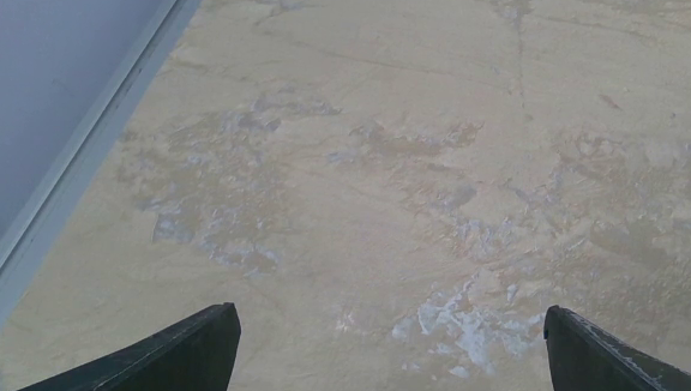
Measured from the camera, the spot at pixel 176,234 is 0.277 m away.
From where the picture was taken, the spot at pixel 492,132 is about 0.288 m away.
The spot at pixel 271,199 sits 0.282 m from the camera.
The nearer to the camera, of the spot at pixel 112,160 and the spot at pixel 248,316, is the spot at pixel 248,316.
